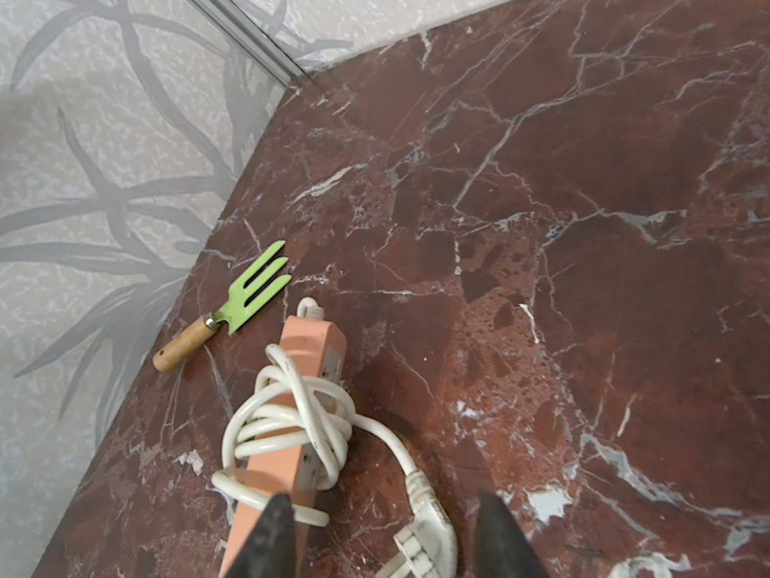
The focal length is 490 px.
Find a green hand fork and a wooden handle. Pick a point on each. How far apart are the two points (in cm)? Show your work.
Green hand fork: pixel (259, 283), depth ≈ 51.6 cm
Wooden handle: pixel (180, 347), depth ≈ 53.2 cm
Offset in the image plane ≈ 11.0 cm
Depth offset = 53.2 - 51.6 = 1.6 cm
Straight-line distance = sqrt(offset in the image plane^2 + depth offset^2) = sqrt(11.0^2 + 1.6^2) = 11.1 cm
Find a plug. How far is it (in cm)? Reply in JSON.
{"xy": [424, 539], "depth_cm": 24.9}
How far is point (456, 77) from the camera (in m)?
0.465
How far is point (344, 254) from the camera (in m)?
0.450
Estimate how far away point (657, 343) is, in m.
0.243
